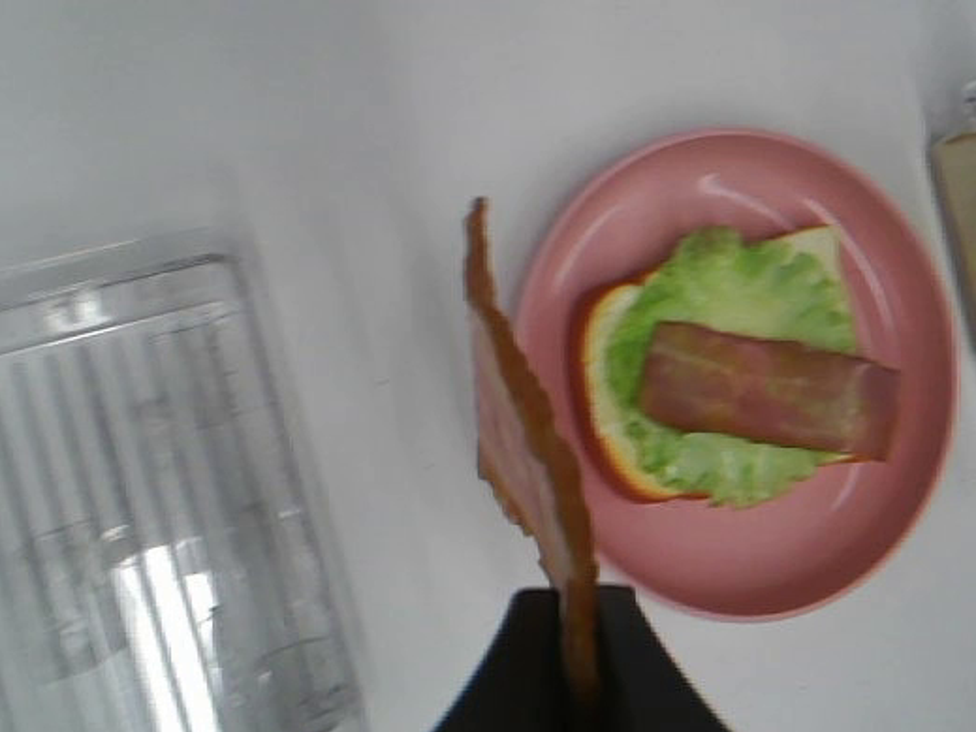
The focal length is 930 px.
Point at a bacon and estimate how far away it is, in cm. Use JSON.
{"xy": [785, 394], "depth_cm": 39.3}
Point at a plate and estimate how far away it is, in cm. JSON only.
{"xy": [771, 559], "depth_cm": 41.1}
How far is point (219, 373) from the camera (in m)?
0.358
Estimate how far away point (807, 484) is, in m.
0.422
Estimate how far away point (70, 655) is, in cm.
33.7
